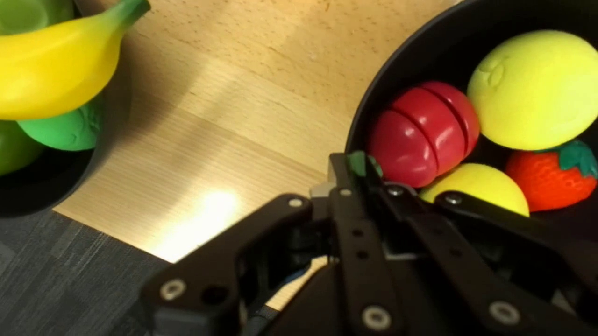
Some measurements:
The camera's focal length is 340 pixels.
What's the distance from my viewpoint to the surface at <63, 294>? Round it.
Approximately 51 in.

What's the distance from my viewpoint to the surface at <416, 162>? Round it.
Approximately 7 in.

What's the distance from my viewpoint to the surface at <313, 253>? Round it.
Approximately 5 in.

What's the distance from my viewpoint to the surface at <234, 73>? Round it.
Approximately 9 in.

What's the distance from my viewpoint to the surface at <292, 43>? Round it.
Approximately 9 in.

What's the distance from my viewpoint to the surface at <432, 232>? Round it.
Approximately 4 in.

